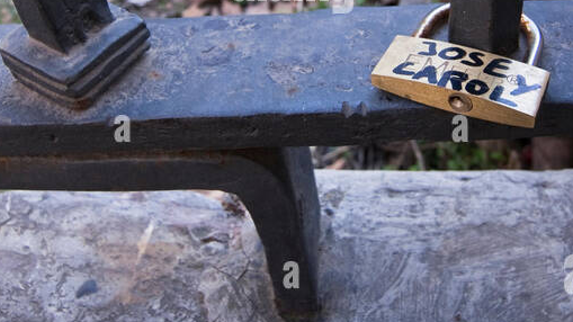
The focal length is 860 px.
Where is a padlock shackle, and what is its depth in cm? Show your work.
Position in the image: (445, 12)
Edge pixels: (420, 20), (540, 39)
Apparent size = √((540 − 420)² + (39 − 20)²) = 121 px
True size ≈ 3.7 cm
Distance = focal length × true size / apparent size = 860 × 3.7 / 121 = 26.3 cm
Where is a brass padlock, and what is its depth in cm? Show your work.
Position in the image: (464, 75)
Edge pixels: (379, 59), (546, 90)
Apparent size = √((546 − 379)² + (90 − 59)²) = 170 px
True size ≈ 4.6 cm
Distance = focal length × true size / apparent size = 860 × 4.6 / 170 = 23.3 cm
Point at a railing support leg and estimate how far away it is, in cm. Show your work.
Position in the image: (284, 223)
Edge pixels: (271, 149), (302, 319)
Apparent size = √((302 − 271)² + (319 − 149)²) = 173 px
True size ≈ 5.9 cm
Distance = focal length × true size / apparent size = 860 × 5.9 / 173 = 29.3 cm
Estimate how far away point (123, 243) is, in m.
0.36
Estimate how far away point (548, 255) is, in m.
0.33
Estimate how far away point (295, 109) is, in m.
0.24
